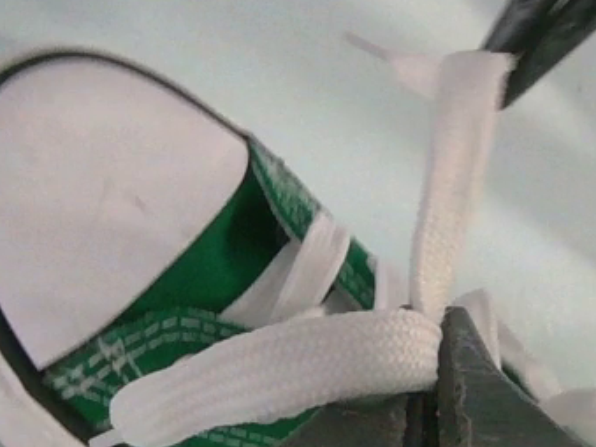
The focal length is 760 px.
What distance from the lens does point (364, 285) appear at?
0.177 metres

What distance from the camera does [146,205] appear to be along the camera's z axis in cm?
16.9

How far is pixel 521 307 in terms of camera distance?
0.930ft

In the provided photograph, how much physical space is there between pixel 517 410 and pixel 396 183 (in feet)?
0.608

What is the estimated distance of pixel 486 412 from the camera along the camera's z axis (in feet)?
0.288

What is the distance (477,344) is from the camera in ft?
0.378

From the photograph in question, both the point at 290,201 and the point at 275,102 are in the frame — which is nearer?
the point at 290,201

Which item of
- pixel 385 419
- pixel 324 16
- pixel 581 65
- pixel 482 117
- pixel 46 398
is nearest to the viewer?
pixel 385 419

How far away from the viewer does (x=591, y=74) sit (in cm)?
36.3

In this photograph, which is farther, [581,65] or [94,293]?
[581,65]

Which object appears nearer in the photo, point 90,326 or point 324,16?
point 90,326

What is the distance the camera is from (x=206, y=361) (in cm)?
10.4

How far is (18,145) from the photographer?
0.164m

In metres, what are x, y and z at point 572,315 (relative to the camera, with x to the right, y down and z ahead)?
(0.113, 0.038, 0.298)

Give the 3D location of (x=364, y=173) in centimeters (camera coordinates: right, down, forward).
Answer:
(2.4, -1.7, 26.2)

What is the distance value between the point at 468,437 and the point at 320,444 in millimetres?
16

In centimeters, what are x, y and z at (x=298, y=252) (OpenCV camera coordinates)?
(0.1, 0.7, 17.7)

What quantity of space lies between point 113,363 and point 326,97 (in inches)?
5.24

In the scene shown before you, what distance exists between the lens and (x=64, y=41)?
22.0 cm

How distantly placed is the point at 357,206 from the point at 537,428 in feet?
0.581

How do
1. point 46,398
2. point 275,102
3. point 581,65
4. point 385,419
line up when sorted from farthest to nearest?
point 581,65
point 275,102
point 46,398
point 385,419

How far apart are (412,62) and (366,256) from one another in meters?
0.131

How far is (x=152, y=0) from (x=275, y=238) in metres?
0.098
